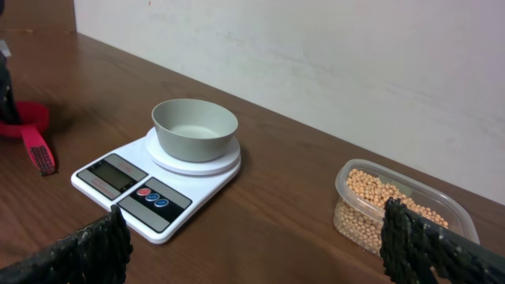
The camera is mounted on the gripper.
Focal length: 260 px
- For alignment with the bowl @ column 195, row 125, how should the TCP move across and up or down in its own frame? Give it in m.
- Shift 0.091 metres left and 0.078 metres down.
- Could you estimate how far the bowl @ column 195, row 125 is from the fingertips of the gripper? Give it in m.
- Roughly 0.338 metres.
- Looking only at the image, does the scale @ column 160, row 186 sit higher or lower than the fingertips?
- The scale @ column 160, row 186 is higher in the image.
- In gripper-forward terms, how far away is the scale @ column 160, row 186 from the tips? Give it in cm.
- The scale @ column 160, row 186: 19.5 centimetres.
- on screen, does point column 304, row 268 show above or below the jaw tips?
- In the 2D image, point column 304, row 268 is below the jaw tips.
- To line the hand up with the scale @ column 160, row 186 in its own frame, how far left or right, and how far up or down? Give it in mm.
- Go 113 millimetres left and 114 millimetres down.
